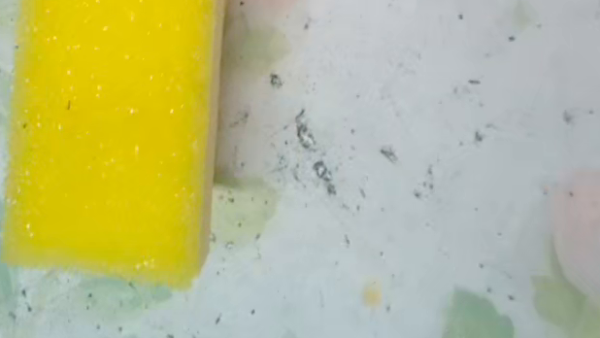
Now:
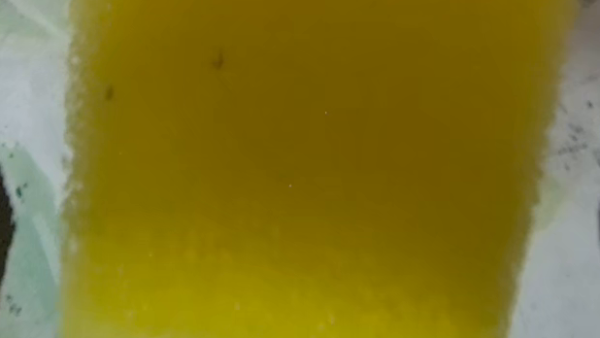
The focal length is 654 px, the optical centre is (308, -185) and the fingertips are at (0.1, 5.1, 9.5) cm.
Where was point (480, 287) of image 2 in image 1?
[178, 217]
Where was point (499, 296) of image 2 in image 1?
[189, 222]
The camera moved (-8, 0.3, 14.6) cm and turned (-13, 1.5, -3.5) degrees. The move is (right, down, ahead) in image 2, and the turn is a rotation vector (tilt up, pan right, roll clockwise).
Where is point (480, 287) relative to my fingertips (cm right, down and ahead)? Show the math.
Same point in image 1: (178, 217)
Lens distortion: small
Corrected for the turn = (178, 217) rotated by (13, -1.5, 3.5) degrees = (156, 28)
Parallax in x = 156 - 480 = -324 px
Pixels from centre = 156 - 308 = -152 px
Depth = (focal length × move right - pixels from centre × move ahead) / parallax = (654 × (-8) - (-152) × 14.6) / (-324) = (-5232 - (-2219.2)) / (-324) = -3012.8 / (-324) = 9.3 cm
Right of the camera ≈ 2.4 cm
Down from the camera ≈ 6.3 cm
Offset = (right, down, depth) - fingertips = (2.4, 6.3, 9.3) - (0.1, 5.1, 9.5) = (2.3, 1.2, -0.2) cm
Between the fingers? maybe
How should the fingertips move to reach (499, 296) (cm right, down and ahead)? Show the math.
Same point in image 1: (189, 222)
Lens distortion: small
Corrected for the turn = (189, 222) rotated by (13, -1.5, 3.5) degrees = (166, 33)
Parallax in x = 166 - 499 = -333 px
Pixels from centre = 166 - 308 = -142 px
Depth = (focal length × move right - pixels from centre × move ahead) / parallax = (654 × (-8) - (-142) × 14.6) / (-333) = (-5232 - (-2073.2)) / (-333) = -3158.8 / (-333) = 9.5 cm
Right of the camera ≈ 2.8 cm
Down from the camera ≈ 6.5 cm
Offset = (right, down, depth) - fingertips = (2.8, 6.5, 9.5) - (0.1, 5.1, 9.5) = (2.7, 1.4, 0.0) cm
Between the fingers? maybe
